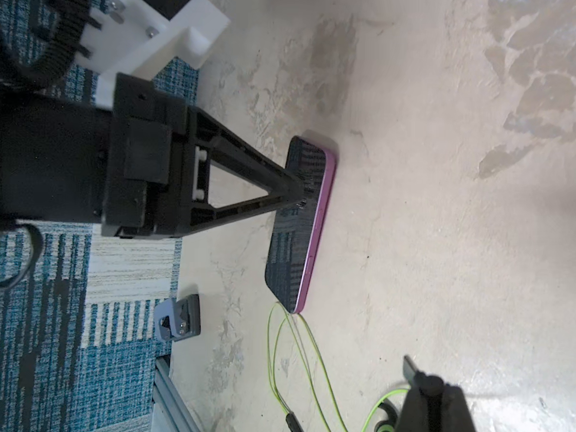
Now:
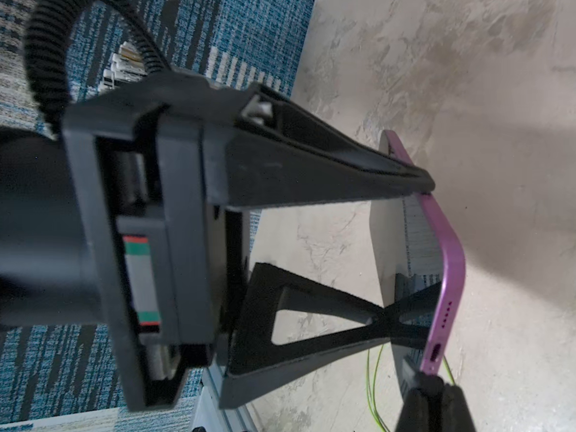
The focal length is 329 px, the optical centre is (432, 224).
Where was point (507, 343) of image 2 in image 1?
[338, 334]
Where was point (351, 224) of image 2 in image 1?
[247, 250]
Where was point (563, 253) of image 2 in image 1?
[361, 268]
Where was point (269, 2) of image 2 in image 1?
hidden
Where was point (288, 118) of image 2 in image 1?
moved
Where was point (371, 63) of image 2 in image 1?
[248, 108]
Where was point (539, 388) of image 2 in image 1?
[354, 361]
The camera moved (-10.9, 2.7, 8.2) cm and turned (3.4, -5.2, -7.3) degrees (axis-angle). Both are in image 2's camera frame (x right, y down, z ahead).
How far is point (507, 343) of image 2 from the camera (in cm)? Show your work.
Match in image 1: (338, 334)
Lens distortion: small, but non-square pixels can throw off triangulation
Depth ≈ 19.3 cm
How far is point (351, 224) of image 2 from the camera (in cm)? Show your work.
Match in image 1: (247, 250)
Lens distortion: small
With the camera's turn undone = (247, 250) rotated by (-3.4, 5.2, 7.3) degrees = (281, 247)
Disparity in x = 281 − 351 = -70 px
Pixels from centre = 281 − 432 = -151 px
Depth = (focal length × move right − pixels from centre × move ahead) / disparity = (329 × (-10.9) − (-151) × 8.2) / (-70) = (-3586.1 − (-1238.2)) / (-70) = -2347.9 / (-70) = 33.5 cm
